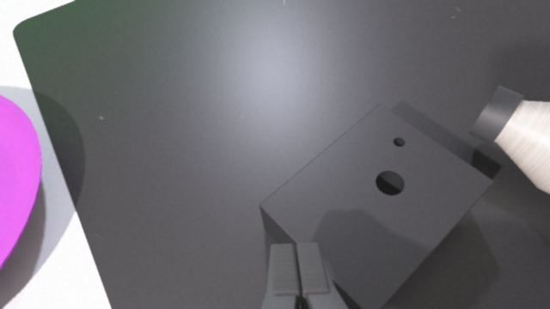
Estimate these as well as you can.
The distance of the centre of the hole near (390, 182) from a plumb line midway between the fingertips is 0.064 metres.
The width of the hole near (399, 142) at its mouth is 0.006 metres.
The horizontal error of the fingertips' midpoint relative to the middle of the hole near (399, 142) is 0.087 metres.
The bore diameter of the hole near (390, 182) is 0.014 metres.
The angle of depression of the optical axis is 57°.
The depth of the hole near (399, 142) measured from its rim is 0.005 metres.
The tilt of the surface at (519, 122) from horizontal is 43°.
